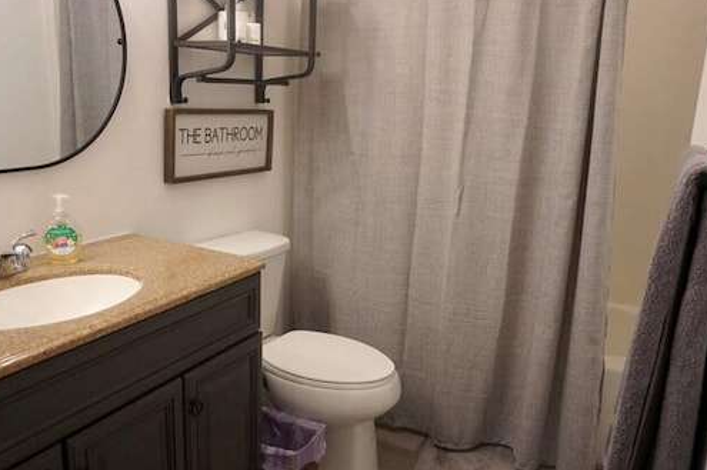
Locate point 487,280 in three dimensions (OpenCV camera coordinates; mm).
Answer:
(515, 176, 2285)

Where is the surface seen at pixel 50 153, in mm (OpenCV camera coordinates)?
(-815, -219, 1653)

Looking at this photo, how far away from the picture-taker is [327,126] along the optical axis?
2497mm

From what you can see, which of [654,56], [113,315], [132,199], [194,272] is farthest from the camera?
[654,56]

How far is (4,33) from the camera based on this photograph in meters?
1.52

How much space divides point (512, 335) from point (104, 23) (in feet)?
5.79

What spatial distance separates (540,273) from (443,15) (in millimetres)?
1011

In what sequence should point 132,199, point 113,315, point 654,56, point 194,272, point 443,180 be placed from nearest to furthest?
point 113,315
point 194,272
point 132,199
point 443,180
point 654,56

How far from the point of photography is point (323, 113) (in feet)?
8.19

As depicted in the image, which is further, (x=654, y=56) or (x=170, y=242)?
(x=654, y=56)

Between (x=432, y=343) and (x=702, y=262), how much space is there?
1.76 meters

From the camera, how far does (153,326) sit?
4.50 ft

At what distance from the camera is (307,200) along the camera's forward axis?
261 centimetres

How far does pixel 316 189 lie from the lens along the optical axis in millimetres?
2579

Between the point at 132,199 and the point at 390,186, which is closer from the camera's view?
the point at 132,199

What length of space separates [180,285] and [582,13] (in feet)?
5.12

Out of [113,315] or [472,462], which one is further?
[472,462]

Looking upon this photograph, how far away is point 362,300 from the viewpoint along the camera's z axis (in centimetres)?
255

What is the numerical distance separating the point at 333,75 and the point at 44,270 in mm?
1345

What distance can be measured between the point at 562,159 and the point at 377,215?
0.75 metres

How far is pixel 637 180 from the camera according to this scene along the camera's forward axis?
2846mm

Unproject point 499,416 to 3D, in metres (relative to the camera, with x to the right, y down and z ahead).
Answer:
(0.60, 0.75, 2.44)

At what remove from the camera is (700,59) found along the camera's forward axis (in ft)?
8.82
